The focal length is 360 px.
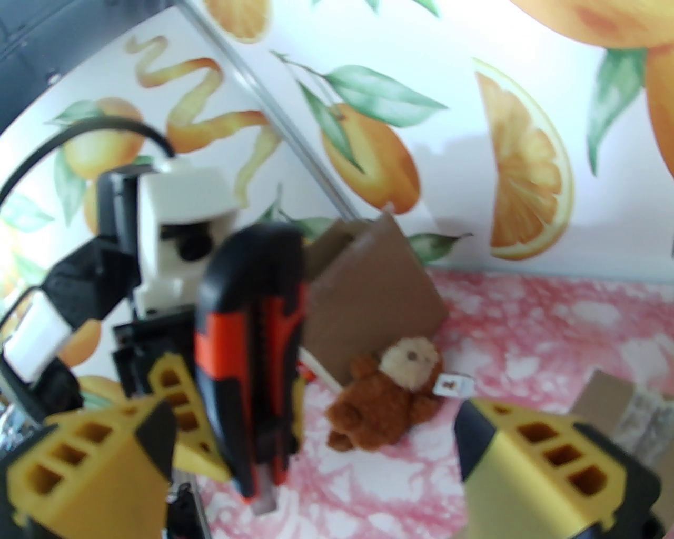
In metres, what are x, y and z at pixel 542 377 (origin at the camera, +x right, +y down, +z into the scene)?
(0.286, 0.157, 0.349)

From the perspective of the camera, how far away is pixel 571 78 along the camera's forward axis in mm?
265

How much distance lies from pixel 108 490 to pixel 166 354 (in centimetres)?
11.4

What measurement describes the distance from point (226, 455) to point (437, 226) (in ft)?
2.122

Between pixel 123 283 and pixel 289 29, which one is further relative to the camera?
pixel 289 29

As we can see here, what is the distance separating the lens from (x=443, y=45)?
0.378 meters

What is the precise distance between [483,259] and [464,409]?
616mm

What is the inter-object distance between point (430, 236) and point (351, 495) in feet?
1.758

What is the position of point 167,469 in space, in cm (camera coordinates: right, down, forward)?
(-4.3, 6.2, 7.8)

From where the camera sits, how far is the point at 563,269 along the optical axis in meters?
0.460

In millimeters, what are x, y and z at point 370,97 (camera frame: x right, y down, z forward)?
(96, -274, 567)

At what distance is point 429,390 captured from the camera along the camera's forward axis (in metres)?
0.439

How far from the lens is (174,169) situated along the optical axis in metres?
0.148

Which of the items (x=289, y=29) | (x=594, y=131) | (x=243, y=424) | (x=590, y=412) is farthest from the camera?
(x=289, y=29)

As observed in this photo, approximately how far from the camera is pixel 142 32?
27.03 inches

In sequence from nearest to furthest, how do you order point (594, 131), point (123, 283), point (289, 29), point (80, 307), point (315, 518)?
point (80, 307)
point (123, 283)
point (594, 131)
point (315, 518)
point (289, 29)

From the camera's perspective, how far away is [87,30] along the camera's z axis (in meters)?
2.280

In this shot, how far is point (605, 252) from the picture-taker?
0.367 meters

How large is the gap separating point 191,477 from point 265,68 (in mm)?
947

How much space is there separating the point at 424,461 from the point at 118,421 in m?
0.419

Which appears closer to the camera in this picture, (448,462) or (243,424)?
(243,424)

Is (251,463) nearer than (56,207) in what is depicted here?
Yes

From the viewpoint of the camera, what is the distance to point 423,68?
43.4 cm
